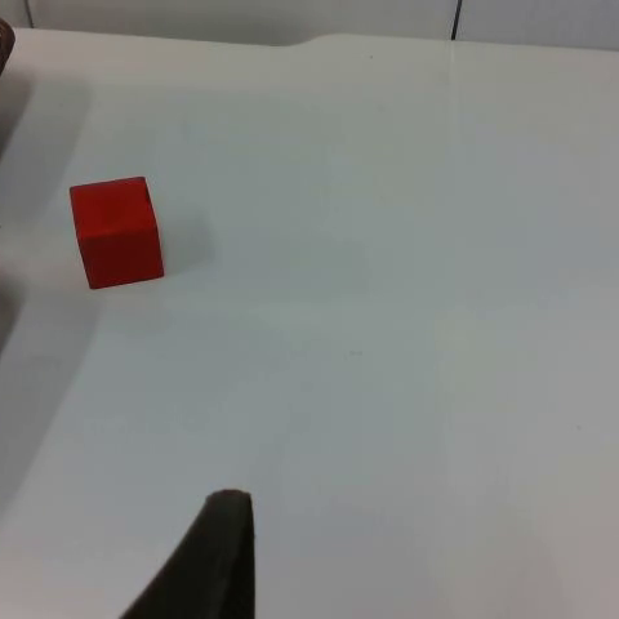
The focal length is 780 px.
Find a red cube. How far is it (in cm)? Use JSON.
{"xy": [116, 231], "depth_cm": 48.6}
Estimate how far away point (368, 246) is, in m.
0.547
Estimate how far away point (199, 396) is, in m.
0.463
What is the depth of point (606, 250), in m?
0.547
